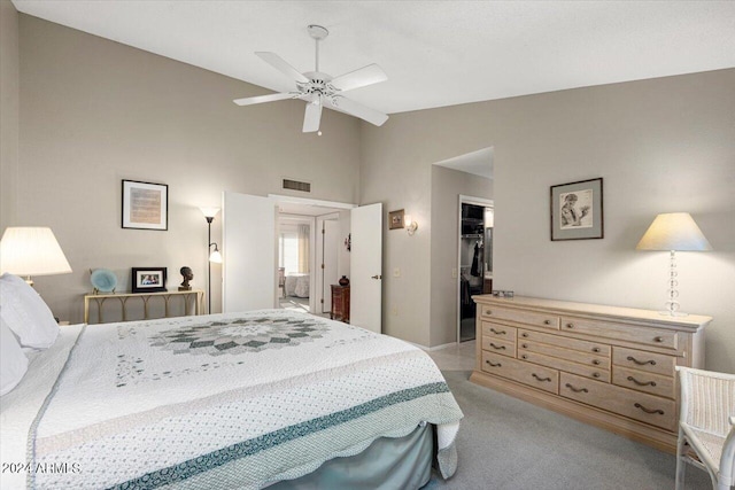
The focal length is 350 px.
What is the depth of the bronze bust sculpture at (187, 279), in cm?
393.0
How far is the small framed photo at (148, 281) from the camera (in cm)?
375.0
